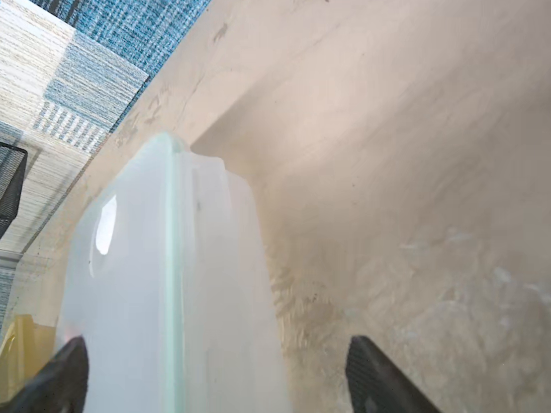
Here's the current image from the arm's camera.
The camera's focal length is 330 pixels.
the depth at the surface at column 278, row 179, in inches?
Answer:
8.5in
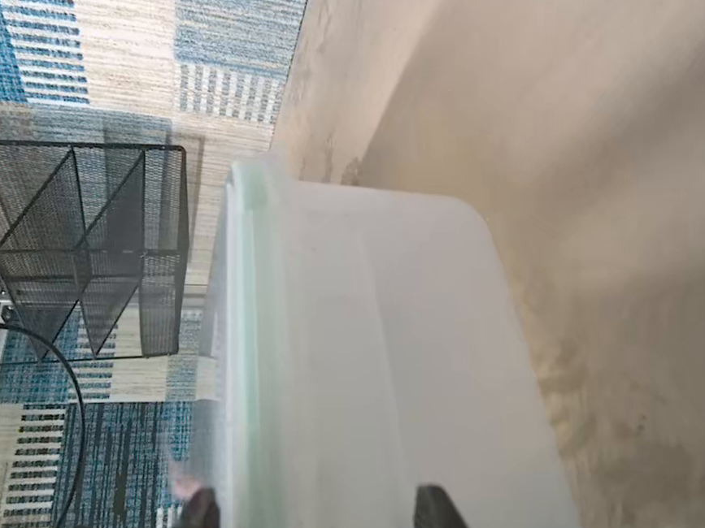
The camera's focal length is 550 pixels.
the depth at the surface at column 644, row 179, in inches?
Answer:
4.3in
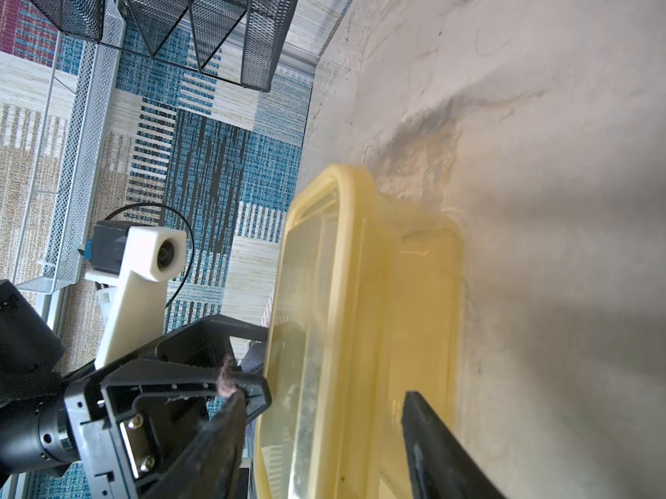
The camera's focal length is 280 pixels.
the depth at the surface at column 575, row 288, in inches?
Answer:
3.8in
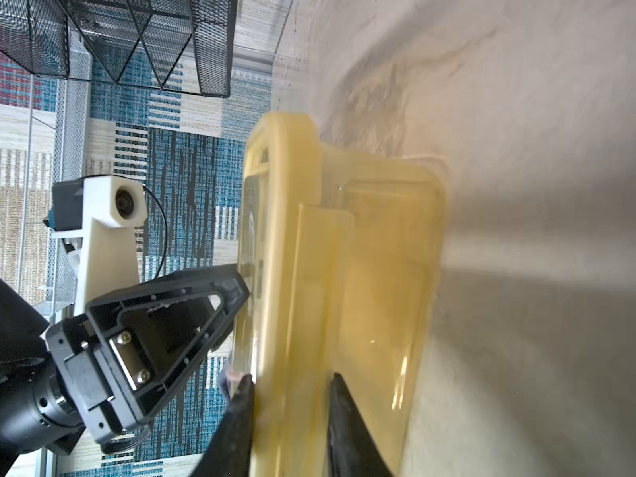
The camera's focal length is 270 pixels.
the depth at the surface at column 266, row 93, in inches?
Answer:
23.9in
